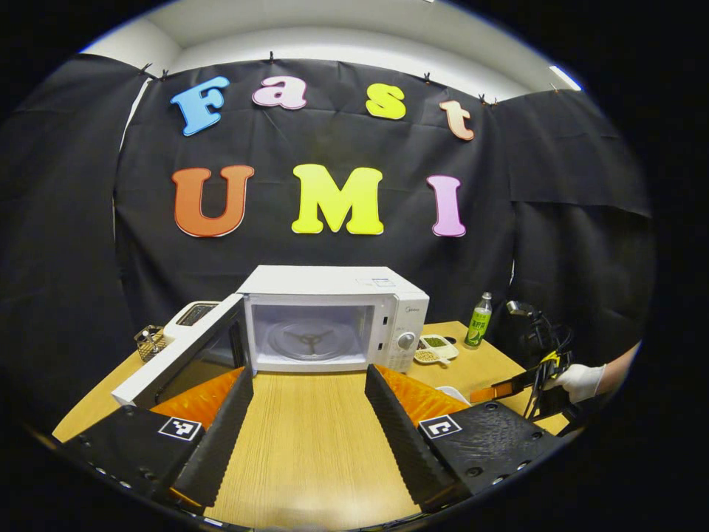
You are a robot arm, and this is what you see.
### Is the camera closer to pixel (509, 255) than to the white microwave seen at (332, 314)?
No

### Is the camera closer to pixel (187, 176) than to pixel (373, 313)?
No

### Is the camera closer to the white appliance seen at (191, 314) than to pixel (484, 230)?
Yes

### Is the camera closer to pixel (423, 433) than to pixel (323, 231)?
Yes

